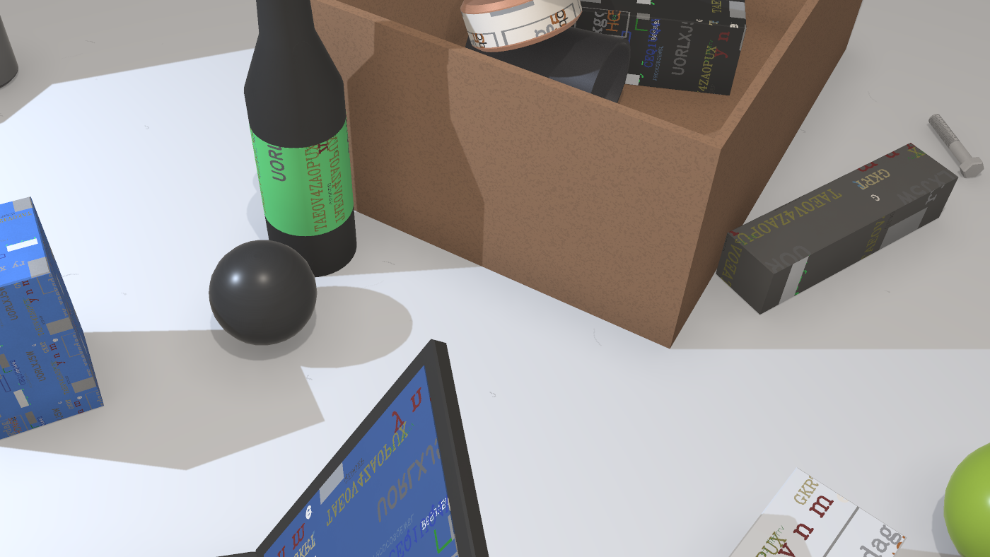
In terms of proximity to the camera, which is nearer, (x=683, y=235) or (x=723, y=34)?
(x=683, y=235)

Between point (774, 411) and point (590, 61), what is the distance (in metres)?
0.290

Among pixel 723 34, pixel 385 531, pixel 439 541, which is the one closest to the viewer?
pixel 439 541

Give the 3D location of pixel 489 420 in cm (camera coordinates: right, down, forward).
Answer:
(-0.3, 8.7, 64.1)

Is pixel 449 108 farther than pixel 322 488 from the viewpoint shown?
Yes

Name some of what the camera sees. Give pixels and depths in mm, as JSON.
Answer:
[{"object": "box", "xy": [674, 39], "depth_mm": 837}]

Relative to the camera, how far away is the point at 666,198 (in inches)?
23.73

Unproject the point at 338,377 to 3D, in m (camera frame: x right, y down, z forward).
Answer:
(-0.099, 0.063, 0.659)

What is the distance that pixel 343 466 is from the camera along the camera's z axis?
50.0 cm

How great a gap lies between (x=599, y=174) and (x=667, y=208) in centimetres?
4.5

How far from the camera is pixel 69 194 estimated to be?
76.3 centimetres

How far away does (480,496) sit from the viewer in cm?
60.4

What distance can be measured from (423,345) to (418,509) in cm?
25.5

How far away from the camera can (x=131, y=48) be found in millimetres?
887

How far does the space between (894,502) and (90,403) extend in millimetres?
482

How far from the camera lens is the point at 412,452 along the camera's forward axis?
0.447m

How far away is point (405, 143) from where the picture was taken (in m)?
0.687

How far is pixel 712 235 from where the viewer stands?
2.151ft
